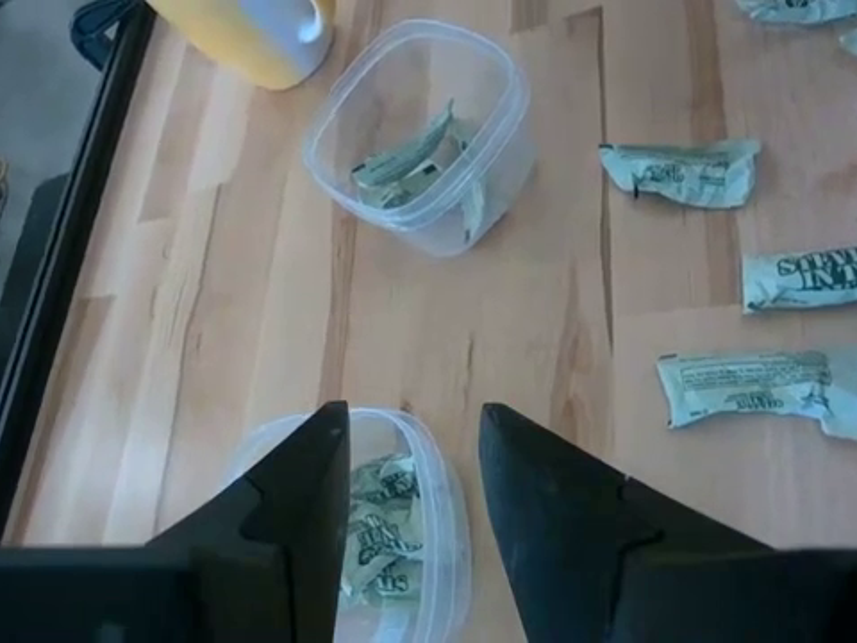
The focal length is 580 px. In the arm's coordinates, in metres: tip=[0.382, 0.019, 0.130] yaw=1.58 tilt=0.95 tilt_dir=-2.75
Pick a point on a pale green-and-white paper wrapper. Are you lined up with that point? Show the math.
Pale green-and-white paper wrapper: pixel (841, 275)
Going straight down, the gripper lands at: (555, 526)
Offset right in the picture ≈ 0.101 m
Offset up in the picture ≈ 0.062 m
Picture right, in the arm's axes = (cos(yaw), sin(yaw)) = (cos(1.58), sin(1.58)) = (-0.009, 1.000)
Picture up, in the arm's axes = (-sin(yaw), cos(yaw)) = (-1.000, -0.009)
Move = offset right × picture right + offset up × picture up = 0.101 × (-0.009, 1.000) + 0.062 × (-1.000, -0.009) = (-0.063, 0.100) m
Goal = tip + move = (0.382, 0.019) + (-0.063, 0.100) = (0.319, 0.119) m
Length of the move = √((-0.063)² + 0.100²) = 0.118 m
Lined up (within 0.02 m)? 0.118 ≥ 0.02, so no
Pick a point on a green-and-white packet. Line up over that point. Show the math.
Green-and-white packet: pixel (816, 384)
Going straight down, the gripper lands at: (555, 526)
Offset right in the picture ≈ 0.085 m
Offset up in the picture ≈ 0.032 m
Picture right, in the arm's axes = (cos(yaw), sin(yaw)) = (cos(1.58), sin(1.58)) = (-0.009, 1.000)
Picture up, in the arm's axes = (-sin(yaw), cos(yaw)) = (-1.000, -0.009)
Move = offset right × picture right + offset up × picture up = 0.085 × (-0.009, 1.000) + 0.032 × (-1.000, -0.009) = (-0.033, 0.085) m
Goal = tip + move = (0.382, 0.019) + (-0.033, 0.085) = (0.349, 0.104) m
Length of the move = √((-0.033)² + 0.085²) = 0.091 m
Lined up to begin with (within 0.02 m)? 0.091 ≥ 0.02, so no
